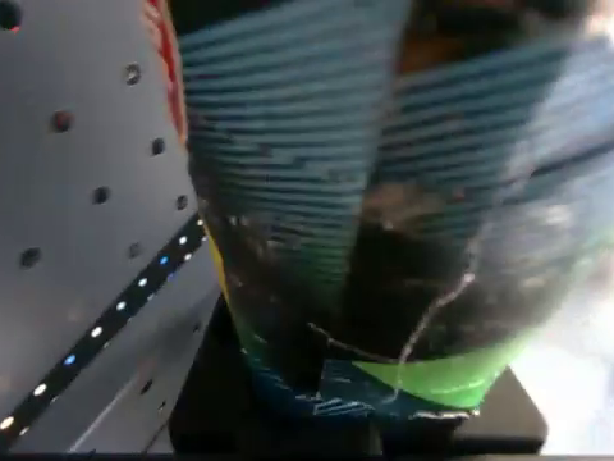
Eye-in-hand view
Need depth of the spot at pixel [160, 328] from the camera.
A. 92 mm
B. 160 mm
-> B
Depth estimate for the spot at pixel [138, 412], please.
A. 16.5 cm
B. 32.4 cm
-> A
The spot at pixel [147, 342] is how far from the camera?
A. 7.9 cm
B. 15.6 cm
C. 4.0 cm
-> B
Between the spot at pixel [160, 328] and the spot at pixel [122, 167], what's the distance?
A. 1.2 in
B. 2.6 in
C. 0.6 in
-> B
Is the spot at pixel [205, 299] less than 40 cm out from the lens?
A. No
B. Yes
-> B
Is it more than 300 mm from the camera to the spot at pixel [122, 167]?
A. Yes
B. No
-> B
